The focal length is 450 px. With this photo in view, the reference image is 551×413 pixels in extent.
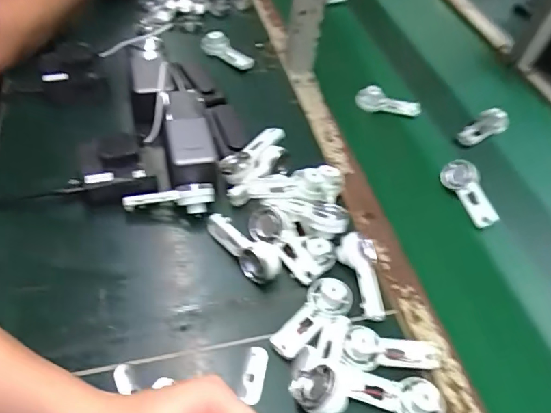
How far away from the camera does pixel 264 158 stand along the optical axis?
0.534m

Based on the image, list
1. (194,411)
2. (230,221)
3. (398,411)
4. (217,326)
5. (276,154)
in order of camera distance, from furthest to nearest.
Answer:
(276,154), (230,221), (217,326), (398,411), (194,411)

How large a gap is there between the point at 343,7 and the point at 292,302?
704 millimetres

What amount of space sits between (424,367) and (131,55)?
52.4 cm

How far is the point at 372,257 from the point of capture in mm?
485

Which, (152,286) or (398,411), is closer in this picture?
(398,411)

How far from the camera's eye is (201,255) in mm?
480

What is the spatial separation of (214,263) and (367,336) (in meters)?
0.170

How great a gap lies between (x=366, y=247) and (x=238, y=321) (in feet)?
0.507

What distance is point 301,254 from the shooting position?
470mm

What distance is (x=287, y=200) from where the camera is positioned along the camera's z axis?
49.9 cm

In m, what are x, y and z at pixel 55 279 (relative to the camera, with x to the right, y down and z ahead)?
(-0.217, 0.072, 0.448)

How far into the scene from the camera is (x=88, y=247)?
473 millimetres

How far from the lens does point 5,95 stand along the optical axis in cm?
59.4

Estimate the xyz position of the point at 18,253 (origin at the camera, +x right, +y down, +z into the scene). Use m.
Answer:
(-0.260, 0.047, 0.459)

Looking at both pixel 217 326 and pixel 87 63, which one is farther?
pixel 87 63

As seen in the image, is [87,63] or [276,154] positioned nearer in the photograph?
[276,154]

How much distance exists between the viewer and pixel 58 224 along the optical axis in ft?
1.615

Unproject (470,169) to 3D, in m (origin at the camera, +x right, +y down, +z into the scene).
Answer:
(0.253, -0.048, 0.589)

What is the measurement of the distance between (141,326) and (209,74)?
0.427 meters

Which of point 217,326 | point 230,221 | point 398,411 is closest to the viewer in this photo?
point 398,411

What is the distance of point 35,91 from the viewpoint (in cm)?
59.6

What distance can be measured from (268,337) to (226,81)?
0.422 meters
